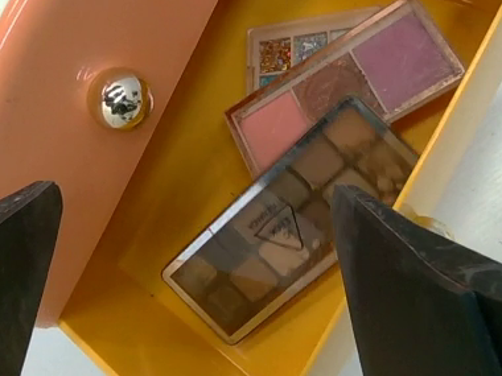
<question>Would the pink palette at <348, 81> be cut away before the middle if you cropped the photo bit by bit from its right side?
(A) no
(B) yes</question>
<answer>(B) yes</answer>
<question>Sorting the image centre and the pink palette at <348, 81> by x ascending, which comes first, the centre or the object?
(A) the centre
(B) the object</question>
<answer>(A) the centre</answer>
